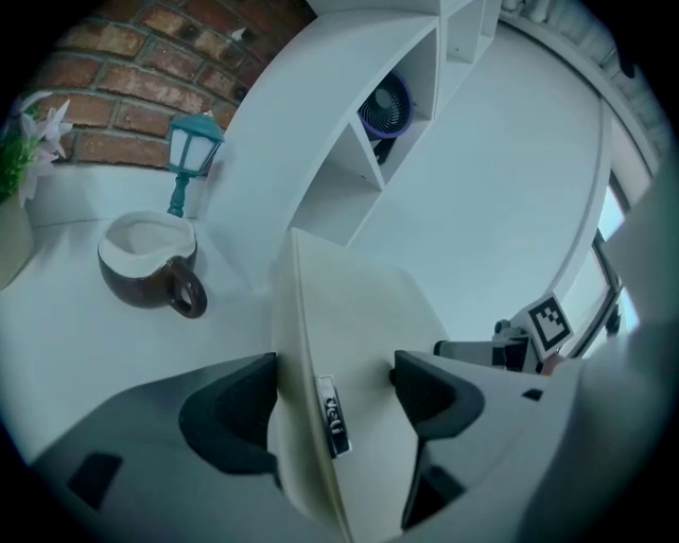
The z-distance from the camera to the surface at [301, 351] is 0.07 m.
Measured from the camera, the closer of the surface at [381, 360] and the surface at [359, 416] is the surface at [359, 416].
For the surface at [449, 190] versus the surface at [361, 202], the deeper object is the surface at [449, 190].
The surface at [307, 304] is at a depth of 0.08 m.
